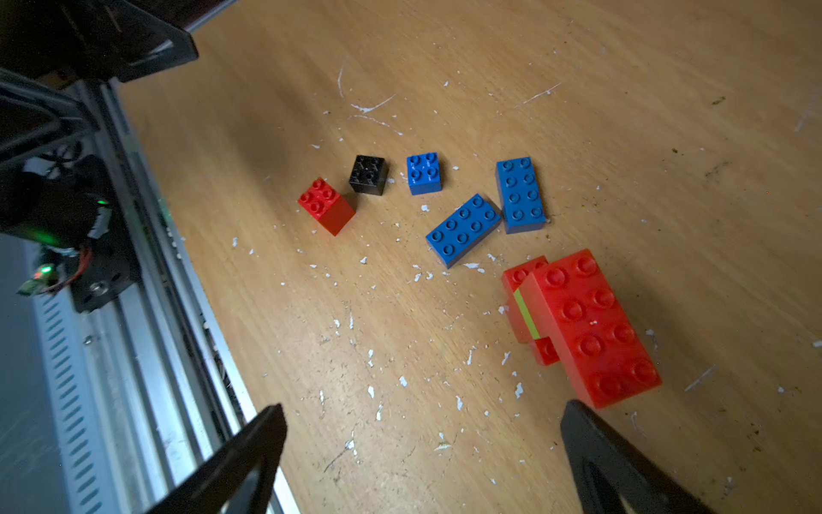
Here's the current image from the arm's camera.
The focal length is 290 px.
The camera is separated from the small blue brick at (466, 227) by 10 in.
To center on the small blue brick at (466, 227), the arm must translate right.
